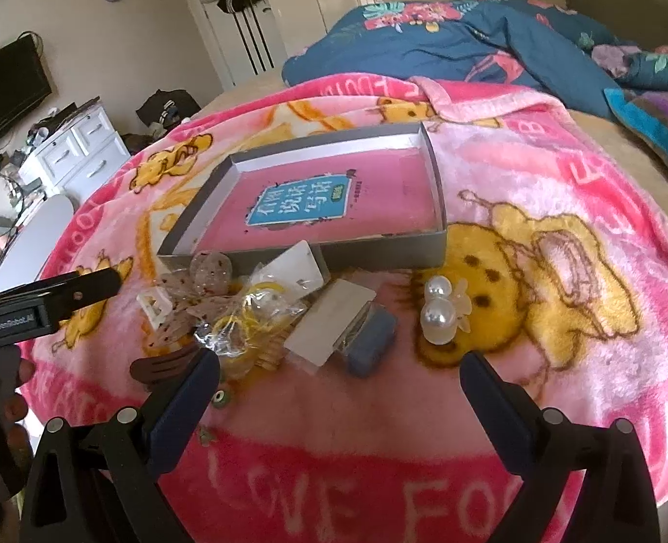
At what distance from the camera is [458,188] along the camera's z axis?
0.30 m

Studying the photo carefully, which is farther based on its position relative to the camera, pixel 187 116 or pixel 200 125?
pixel 187 116

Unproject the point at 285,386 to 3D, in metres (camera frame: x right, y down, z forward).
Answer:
(-0.036, 0.083, 0.203)

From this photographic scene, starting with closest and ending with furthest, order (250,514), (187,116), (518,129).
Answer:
(250,514)
(518,129)
(187,116)

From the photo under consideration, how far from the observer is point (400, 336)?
20.8 cm

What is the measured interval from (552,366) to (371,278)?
6.47 inches

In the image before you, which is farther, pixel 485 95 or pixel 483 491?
pixel 485 95

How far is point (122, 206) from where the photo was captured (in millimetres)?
504

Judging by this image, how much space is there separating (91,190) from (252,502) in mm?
1596

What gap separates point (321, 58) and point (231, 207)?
0.48 m

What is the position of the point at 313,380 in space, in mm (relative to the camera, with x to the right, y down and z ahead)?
(-15, 77, 201)

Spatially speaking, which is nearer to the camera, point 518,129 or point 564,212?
point 564,212

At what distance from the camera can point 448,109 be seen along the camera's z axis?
0.41 m

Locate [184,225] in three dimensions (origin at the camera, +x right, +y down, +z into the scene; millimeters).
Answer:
(-191, -59, 345)

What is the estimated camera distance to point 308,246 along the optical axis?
9.01 inches

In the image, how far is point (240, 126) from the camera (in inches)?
23.61

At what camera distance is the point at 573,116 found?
37.1 centimetres

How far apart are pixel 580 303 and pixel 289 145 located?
16.30 inches

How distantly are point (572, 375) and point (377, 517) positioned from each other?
0.513ft

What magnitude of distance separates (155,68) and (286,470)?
2912 mm

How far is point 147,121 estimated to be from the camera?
171.1 cm

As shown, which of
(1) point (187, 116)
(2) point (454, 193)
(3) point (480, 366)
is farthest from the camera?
(1) point (187, 116)

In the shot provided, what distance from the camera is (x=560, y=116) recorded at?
0.37m
